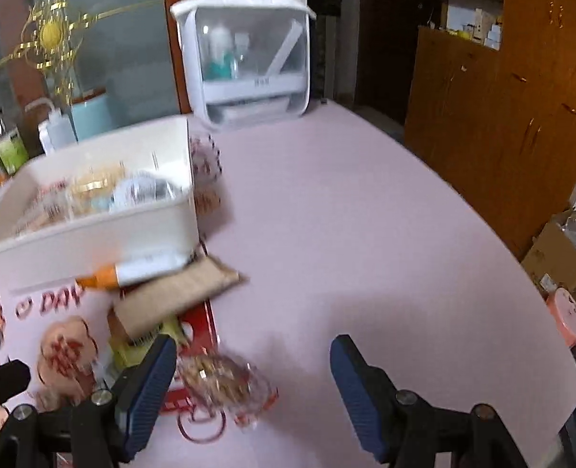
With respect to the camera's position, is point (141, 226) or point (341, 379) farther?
point (141, 226)

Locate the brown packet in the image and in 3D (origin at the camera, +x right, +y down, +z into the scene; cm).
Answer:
[176,297], at (-9.7, 5.5, 23.8)

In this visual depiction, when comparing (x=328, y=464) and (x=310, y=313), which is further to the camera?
(x=310, y=313)

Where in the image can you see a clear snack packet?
(219, 375)

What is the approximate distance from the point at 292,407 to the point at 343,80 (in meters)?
3.31

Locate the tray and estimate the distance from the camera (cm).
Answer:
(86, 240), 24.2 cm

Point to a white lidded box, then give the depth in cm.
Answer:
(248, 59), 50.1 cm

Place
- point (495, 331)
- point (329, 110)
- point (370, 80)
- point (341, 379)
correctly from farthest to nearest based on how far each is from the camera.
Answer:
1. point (370, 80)
2. point (329, 110)
3. point (495, 331)
4. point (341, 379)

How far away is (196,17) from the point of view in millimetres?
398

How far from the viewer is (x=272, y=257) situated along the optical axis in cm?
31.6

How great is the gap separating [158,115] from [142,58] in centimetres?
17.0

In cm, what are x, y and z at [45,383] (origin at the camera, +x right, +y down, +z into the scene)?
(-23.1, 14.0, 17.9)

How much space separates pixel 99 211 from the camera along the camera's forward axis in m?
0.32

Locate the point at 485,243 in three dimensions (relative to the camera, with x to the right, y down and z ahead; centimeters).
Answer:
(29.1, 0.6, 35.4)

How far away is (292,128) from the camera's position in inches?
22.90

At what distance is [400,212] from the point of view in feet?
1.27

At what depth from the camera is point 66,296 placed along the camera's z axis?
0.26 meters

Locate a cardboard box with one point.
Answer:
[557,254]

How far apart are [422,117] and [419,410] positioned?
220.8 centimetres

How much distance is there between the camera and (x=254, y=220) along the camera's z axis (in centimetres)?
36.0

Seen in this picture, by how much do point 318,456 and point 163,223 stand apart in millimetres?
249

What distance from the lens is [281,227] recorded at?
0.35 m
